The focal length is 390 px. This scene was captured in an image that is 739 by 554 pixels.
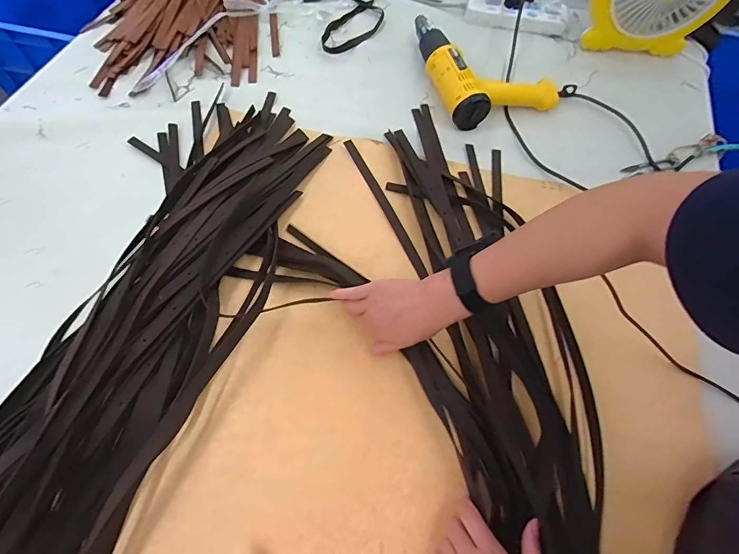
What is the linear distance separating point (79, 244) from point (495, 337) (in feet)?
2.015

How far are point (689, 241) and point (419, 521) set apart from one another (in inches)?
14.84

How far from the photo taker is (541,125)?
0.694 metres

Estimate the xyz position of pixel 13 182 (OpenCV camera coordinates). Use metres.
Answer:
(-0.570, -0.151, 0.599)

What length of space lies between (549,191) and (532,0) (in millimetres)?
477

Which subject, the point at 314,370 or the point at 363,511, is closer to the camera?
the point at 363,511

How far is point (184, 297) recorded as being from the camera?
500 mm

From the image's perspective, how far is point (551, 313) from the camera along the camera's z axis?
551 millimetres

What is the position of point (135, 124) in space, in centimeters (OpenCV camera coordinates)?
(-41.4, -27.1, 66.7)

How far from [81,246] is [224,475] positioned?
39.7 centimetres

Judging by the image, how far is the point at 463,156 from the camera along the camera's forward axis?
0.676 m

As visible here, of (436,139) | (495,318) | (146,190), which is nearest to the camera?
(495,318)

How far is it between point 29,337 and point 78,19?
64.30 inches

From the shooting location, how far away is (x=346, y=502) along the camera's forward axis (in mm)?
460

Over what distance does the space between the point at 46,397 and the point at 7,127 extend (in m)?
0.518

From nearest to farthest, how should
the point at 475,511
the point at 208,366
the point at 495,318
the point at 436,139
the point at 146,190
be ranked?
the point at 475,511, the point at 208,366, the point at 495,318, the point at 146,190, the point at 436,139

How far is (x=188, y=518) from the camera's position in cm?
43.6

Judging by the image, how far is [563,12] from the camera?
2.653ft

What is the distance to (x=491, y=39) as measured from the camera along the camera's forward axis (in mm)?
819

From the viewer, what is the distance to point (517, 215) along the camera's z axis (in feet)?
2.022

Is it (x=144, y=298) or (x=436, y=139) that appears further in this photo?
(x=436, y=139)

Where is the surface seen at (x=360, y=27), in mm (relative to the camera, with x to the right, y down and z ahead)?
(-20, -514, 790)

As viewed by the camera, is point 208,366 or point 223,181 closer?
point 208,366
